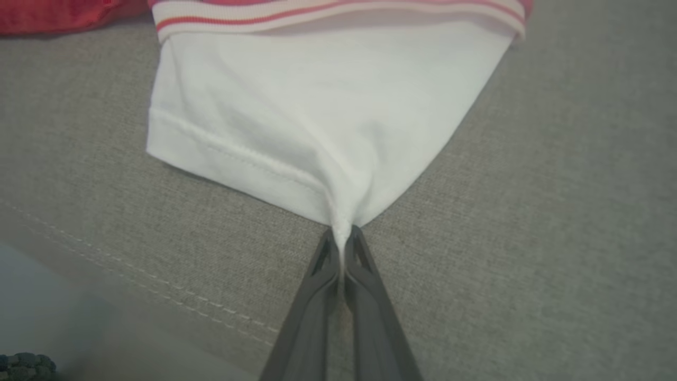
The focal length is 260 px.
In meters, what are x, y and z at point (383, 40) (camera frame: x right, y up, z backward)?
(0.019, 0.071, -0.105)

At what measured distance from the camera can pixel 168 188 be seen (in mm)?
110

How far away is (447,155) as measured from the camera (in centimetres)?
9.6

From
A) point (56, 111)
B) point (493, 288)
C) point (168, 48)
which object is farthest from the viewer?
point (56, 111)

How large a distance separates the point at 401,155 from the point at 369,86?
3.1 centimetres

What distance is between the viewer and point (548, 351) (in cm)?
8.0

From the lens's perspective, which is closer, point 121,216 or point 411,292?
point 411,292

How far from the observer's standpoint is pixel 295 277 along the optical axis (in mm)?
96

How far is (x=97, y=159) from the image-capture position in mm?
119

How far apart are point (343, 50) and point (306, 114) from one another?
1.33 inches

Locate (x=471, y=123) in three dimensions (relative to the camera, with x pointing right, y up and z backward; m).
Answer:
(0.051, 0.034, -0.098)

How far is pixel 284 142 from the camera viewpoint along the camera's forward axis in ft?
0.309

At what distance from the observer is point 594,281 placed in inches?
3.23

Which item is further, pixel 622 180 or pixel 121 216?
pixel 121 216

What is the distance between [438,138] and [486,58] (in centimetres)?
4.0

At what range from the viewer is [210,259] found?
102 millimetres

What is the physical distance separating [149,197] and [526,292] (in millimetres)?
149

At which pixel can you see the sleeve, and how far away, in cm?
[328,116], 9.8 cm
